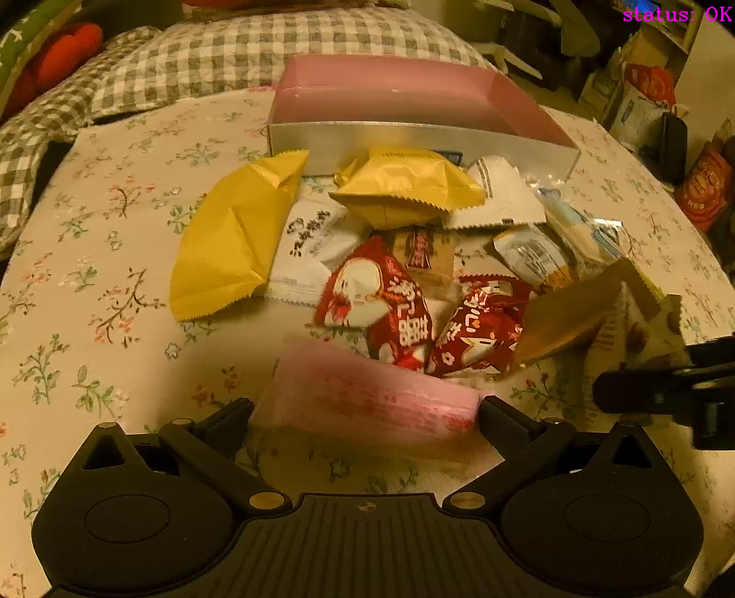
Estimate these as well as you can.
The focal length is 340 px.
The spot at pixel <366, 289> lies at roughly 15.2 cm from the camera.
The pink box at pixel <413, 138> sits 21.6 cm from the camera.
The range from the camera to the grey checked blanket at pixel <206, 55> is 28.6 cm.
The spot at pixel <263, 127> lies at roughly 27.7 cm from the camera.
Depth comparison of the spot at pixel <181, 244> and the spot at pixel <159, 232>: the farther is the spot at pixel <159, 232>.
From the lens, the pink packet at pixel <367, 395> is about 13.0 cm away.
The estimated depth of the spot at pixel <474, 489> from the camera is 6.4 cm.
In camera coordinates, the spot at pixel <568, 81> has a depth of 141.9 cm.
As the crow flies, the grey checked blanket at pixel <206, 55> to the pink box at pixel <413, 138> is 30.1 cm.
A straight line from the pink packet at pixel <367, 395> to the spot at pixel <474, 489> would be 7.0 cm long.
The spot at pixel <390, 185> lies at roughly 15.1 cm from the camera.
